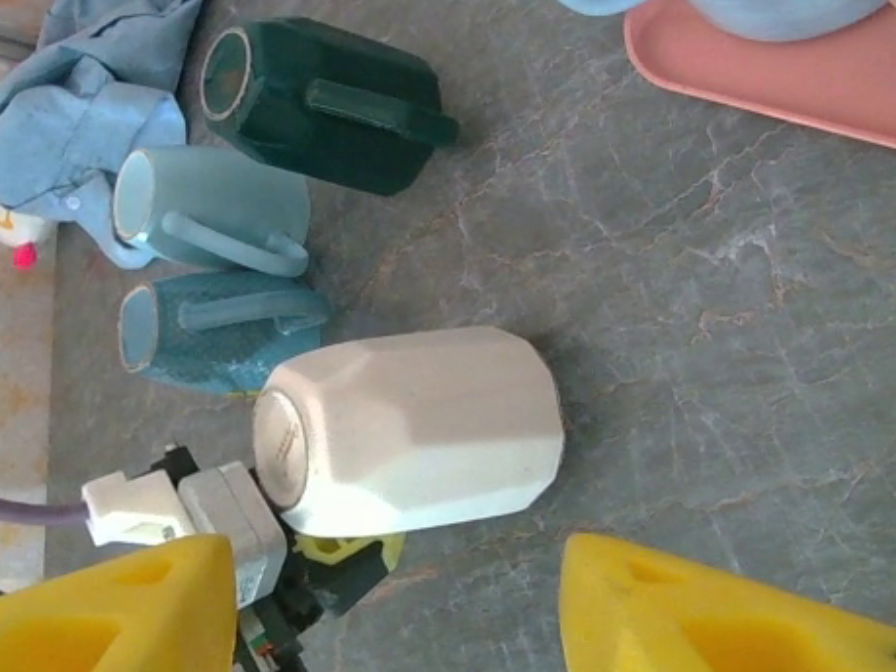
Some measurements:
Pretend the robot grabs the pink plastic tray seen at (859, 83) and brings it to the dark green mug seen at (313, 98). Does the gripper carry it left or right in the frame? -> left
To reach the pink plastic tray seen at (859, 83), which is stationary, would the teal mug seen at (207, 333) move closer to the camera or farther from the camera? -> closer
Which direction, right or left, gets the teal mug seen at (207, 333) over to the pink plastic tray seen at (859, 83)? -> right
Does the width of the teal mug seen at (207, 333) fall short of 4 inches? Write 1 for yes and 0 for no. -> 1
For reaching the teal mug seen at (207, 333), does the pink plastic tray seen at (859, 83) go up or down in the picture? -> down
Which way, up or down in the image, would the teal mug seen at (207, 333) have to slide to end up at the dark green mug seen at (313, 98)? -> up
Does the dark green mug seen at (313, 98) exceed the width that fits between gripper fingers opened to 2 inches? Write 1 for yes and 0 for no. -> 1
